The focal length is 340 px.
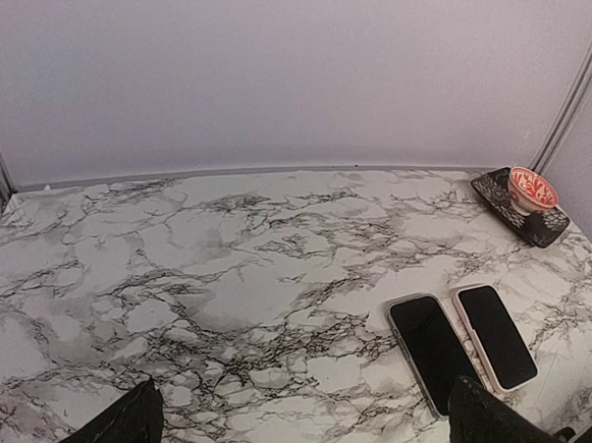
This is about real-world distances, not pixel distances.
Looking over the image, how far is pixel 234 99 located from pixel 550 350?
0.589 metres

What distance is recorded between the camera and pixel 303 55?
0.467 meters

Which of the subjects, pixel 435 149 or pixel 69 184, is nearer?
pixel 69 184

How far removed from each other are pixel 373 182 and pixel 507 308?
300 millimetres

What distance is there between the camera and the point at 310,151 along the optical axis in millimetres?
590

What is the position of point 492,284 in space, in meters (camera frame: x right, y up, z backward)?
(0.287, -0.092, -0.441)

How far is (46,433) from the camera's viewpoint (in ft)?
0.737

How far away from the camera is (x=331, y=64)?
486 mm

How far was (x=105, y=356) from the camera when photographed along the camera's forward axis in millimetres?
298

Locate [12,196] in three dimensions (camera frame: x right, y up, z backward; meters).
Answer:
(-0.470, 0.044, -0.436)

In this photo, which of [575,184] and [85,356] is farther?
[575,184]

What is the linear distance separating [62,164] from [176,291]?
1.073ft

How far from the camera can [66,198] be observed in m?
0.451

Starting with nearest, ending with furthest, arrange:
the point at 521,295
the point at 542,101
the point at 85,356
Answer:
the point at 85,356 → the point at 521,295 → the point at 542,101

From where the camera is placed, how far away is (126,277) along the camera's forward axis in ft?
1.221

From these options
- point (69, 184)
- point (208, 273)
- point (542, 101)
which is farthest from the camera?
point (542, 101)

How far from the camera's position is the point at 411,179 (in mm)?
602

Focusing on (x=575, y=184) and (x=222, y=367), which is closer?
(x=222, y=367)

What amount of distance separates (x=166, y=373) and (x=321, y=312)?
0.181 metres

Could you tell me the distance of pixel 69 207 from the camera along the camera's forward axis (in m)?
0.440

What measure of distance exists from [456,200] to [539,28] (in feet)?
1.327

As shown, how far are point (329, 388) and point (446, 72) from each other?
0.538 meters

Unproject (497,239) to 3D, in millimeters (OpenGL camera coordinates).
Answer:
(344, -30, -517)
